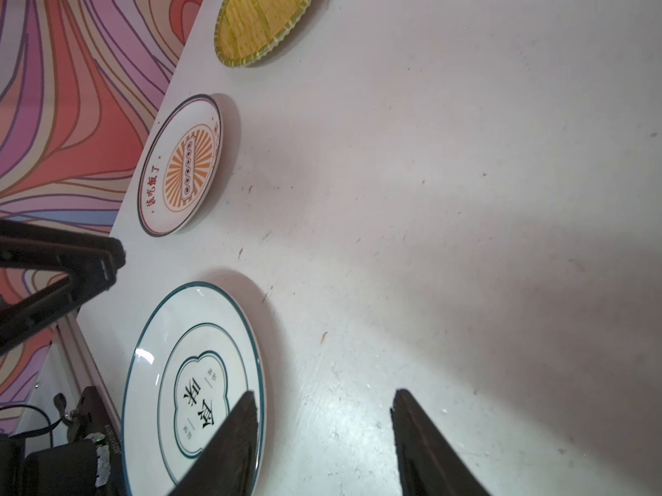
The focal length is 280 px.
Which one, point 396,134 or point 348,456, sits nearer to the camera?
point 348,456

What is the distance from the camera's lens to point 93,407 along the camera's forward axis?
1.088 feet

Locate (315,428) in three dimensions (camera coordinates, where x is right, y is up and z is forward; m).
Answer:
(-0.011, -0.117, 0.194)

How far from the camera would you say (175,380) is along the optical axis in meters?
0.28

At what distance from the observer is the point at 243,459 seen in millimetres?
73

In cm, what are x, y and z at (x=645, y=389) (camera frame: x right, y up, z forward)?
(13.3, -5.6, 12.2)

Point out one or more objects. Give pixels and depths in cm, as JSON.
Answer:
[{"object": "sunburst plate", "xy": [180, 168], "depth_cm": 36.3}, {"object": "white plate", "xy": [192, 387], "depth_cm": 26.4}, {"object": "yellow plate", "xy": [258, 29], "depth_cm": 32.7}]

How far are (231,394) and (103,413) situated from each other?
8.64 inches

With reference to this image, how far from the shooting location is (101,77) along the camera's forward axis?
1.424 ft

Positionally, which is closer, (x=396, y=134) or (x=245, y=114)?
(x=396, y=134)

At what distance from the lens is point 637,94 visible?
0.479ft

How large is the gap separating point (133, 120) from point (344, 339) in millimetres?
533

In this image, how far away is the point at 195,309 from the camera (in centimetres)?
27.8

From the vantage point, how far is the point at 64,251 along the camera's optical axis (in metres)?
0.11

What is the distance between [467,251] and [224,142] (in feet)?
0.97

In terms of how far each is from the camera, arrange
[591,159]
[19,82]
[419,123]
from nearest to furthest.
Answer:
[591,159], [419,123], [19,82]

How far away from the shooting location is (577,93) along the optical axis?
16.0 centimetres

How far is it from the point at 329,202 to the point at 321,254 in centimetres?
4.2
